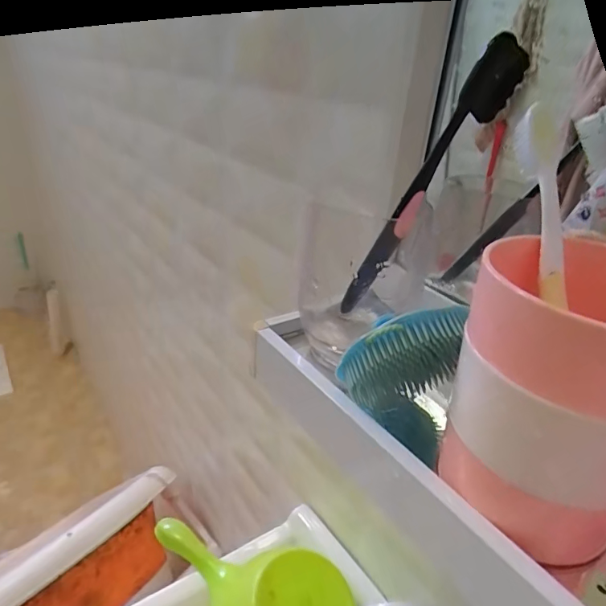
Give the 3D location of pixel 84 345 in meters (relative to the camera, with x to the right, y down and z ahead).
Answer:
(-0.702, 0.138, 1.476)

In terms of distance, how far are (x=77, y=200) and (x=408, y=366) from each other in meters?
1.10

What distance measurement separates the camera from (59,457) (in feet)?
4.89

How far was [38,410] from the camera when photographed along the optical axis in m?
1.49

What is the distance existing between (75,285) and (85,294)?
0.06m

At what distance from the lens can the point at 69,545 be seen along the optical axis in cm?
65.6

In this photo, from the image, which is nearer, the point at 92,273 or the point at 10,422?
the point at 92,273

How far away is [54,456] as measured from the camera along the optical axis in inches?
58.63

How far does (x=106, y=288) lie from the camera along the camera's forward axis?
120.9 cm

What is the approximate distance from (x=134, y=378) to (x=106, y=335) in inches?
5.88

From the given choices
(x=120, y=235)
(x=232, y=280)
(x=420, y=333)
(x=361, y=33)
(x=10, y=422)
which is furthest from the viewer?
(x=10, y=422)

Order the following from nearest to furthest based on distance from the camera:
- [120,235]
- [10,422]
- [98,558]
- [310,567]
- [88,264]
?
[310,567] → [98,558] → [120,235] → [88,264] → [10,422]

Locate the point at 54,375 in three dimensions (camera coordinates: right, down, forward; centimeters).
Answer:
(-90.2, 26.4, 166.4)

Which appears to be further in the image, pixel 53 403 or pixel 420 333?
pixel 53 403

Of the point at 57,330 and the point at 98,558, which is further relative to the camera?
the point at 57,330

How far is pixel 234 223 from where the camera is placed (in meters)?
0.54

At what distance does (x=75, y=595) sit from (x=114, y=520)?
0.12 m

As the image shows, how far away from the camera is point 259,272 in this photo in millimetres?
599

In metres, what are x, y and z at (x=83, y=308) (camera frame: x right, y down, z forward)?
(-0.653, 0.016, 1.369)

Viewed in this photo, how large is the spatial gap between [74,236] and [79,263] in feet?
0.26

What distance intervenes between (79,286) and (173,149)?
2.638 ft

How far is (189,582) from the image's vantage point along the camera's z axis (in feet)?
1.50

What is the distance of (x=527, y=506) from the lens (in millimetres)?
184
